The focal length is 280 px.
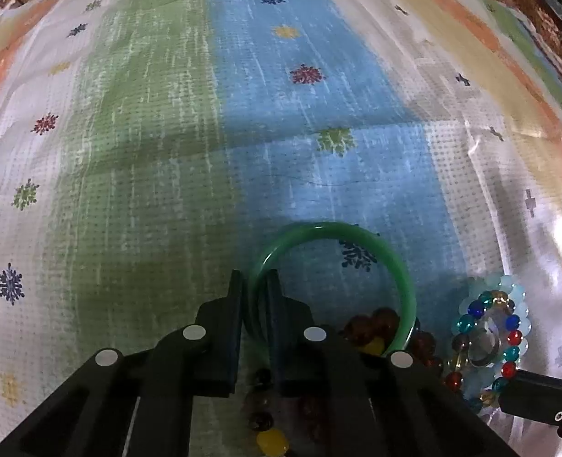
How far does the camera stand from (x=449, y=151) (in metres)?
0.149

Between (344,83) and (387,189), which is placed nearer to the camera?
(387,189)

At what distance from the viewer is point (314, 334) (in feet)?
0.261

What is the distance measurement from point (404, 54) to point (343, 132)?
0.116m

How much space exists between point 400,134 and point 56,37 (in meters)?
0.322

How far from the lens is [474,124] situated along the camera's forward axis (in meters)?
0.161

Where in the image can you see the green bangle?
(333,231)

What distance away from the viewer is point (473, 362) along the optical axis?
4.31 inches

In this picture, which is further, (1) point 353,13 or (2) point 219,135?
(1) point 353,13

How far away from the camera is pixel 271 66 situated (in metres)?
0.164

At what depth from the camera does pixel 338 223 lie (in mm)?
128

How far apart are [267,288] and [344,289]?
0.129ft

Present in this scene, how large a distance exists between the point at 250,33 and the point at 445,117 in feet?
0.506

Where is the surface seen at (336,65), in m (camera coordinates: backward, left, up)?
(-0.168, -0.041, 0.110)

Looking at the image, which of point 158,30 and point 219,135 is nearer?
point 219,135

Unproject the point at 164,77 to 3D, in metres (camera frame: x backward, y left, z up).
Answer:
(-0.153, 0.075, 0.098)

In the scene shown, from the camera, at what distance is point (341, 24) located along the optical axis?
190mm

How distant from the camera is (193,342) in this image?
0.074m
